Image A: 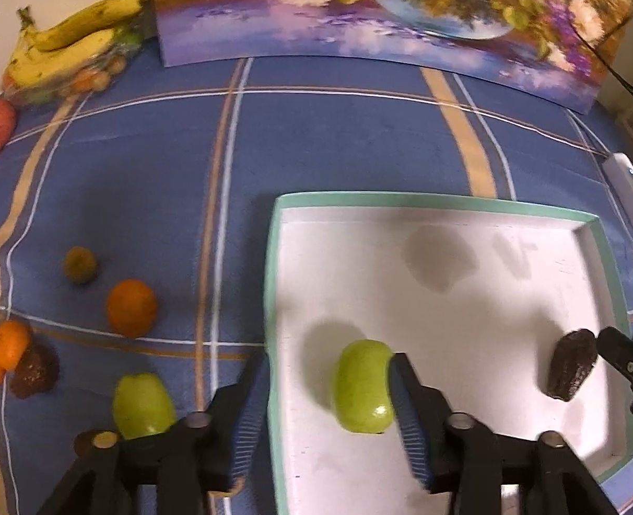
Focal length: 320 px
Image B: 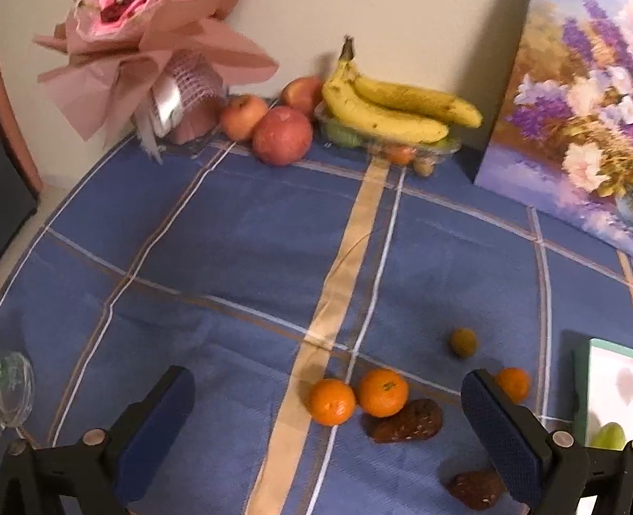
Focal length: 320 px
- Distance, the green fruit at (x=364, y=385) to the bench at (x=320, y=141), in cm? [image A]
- roughly 18.6 cm
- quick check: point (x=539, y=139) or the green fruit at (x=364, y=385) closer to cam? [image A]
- the green fruit at (x=364, y=385)
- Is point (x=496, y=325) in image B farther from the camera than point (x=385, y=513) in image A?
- yes
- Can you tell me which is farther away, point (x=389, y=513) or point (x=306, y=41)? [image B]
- point (x=306, y=41)
